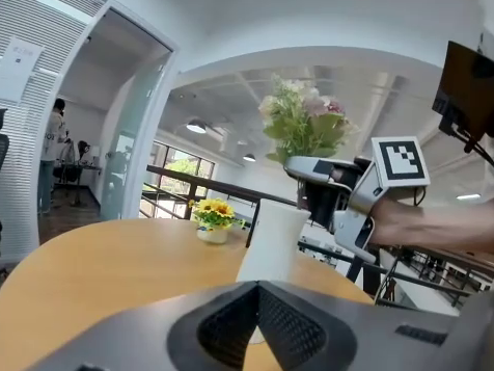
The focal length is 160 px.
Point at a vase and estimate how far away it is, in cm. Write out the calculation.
Location: (209, 235)
Endpoints: (197, 235), (226, 236)
Size in pixels = √((226 − 197)² + (236 − 235)²) = 29 px
Actual size ≈ 11.0 cm
Depth = focal length × actual size ÷ size in pixels = 160 × 11.0 ÷ 29 = 60.7 cm
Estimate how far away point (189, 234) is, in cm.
59.8
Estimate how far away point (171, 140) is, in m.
3.807
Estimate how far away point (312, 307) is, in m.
0.072
